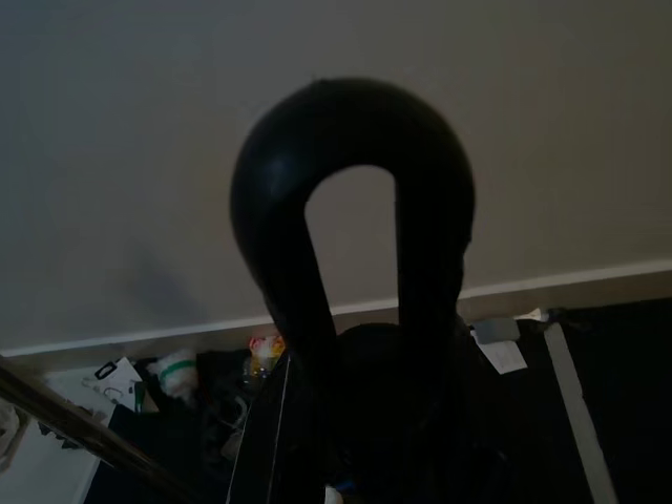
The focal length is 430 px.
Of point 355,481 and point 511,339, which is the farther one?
point 511,339

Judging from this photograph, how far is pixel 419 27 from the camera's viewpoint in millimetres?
436

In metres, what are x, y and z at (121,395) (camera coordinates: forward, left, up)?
(0.892, 0.446, -0.303)

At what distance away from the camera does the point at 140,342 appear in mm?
918

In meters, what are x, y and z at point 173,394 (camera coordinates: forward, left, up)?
(0.849, 0.320, -0.286)

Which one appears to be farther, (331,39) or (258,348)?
(258,348)

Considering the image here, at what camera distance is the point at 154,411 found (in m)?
0.863

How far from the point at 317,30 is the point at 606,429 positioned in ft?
2.223

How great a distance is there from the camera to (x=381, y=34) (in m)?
0.442

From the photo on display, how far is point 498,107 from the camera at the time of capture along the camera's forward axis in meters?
0.493

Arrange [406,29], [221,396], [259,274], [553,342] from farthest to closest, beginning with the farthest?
1. [221,396]
2. [553,342]
3. [406,29]
4. [259,274]

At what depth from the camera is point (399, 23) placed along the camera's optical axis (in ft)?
1.425

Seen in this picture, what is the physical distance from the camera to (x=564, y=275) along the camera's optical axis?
0.704 meters

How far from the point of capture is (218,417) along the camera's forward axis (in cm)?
80.8

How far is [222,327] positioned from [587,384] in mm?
660

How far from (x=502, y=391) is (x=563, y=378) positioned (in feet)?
2.409

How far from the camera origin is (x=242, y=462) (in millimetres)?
64

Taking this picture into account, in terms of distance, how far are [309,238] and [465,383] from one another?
0.035 metres

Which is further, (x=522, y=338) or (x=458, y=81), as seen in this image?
(x=522, y=338)

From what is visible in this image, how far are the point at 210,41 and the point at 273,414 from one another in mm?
479

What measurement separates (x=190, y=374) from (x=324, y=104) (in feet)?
2.972

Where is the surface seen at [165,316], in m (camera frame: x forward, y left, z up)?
(0.864, 0.342, -0.134)

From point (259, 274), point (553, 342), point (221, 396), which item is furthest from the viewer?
point (221, 396)
